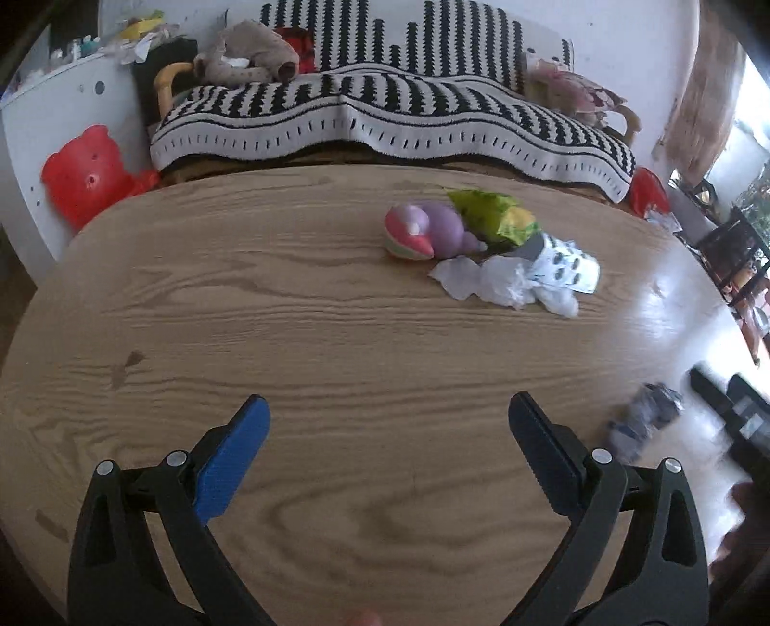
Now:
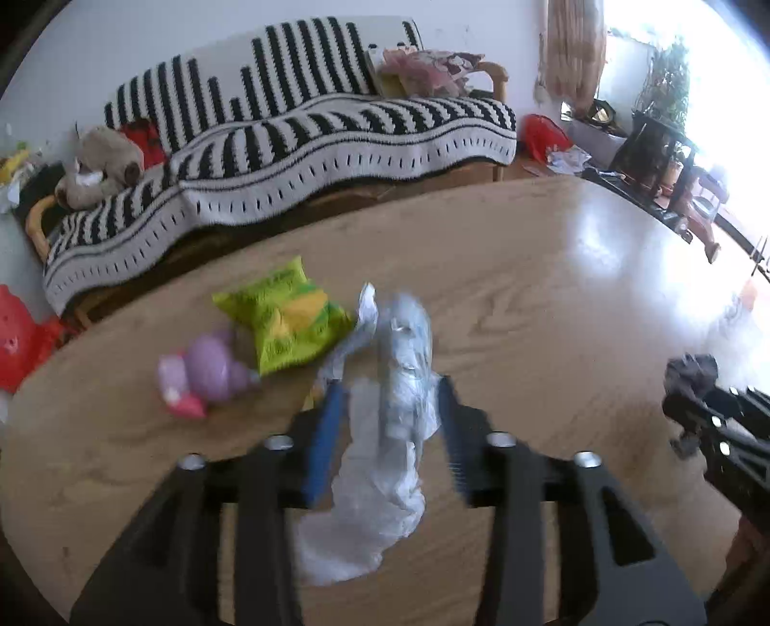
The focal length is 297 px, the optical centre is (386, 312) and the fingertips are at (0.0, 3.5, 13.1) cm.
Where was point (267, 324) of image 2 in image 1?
[504, 212]
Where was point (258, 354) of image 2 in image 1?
[493, 230]
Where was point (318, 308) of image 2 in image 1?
[530, 222]
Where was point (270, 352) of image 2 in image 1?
[503, 231]
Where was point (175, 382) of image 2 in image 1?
[420, 222]
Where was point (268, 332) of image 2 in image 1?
[503, 218]
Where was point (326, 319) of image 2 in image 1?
[532, 229]
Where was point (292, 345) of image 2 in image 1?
[513, 234]
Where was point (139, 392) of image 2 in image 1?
[335, 229]
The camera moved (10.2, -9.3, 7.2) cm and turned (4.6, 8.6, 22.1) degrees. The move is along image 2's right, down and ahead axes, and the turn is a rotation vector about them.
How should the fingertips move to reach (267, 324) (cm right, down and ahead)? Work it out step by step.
In image 1: (504, 212)
Lens distortion: too large to triangulate
Depth ≈ 16.9 cm
Right of the camera ≈ -7.2 cm
Down from the camera ≈ 0.7 cm
From the fingertips = (right, down, depth) - fingertips = (-7.2, 0.7, 16.9) - (0.0, 3.5, 13.1) = (-7.2, -2.8, 3.8) cm
If I closed now, would that point be between the fingertips? no
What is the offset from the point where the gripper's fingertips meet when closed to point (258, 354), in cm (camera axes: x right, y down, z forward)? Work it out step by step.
In image 1: (493, 230)
Lens distortion: too large to triangulate
Depth ≈ 16.5 cm
Right of the camera ≈ -7.7 cm
Down from the camera ≈ 2.5 cm
From the fingertips = (right, down, depth) - fingertips = (-7.7, 2.5, 16.5) - (0.0, 3.5, 13.1) = (-7.7, -1.0, 3.4) cm
If I closed now, would that point be between the fingertips? no
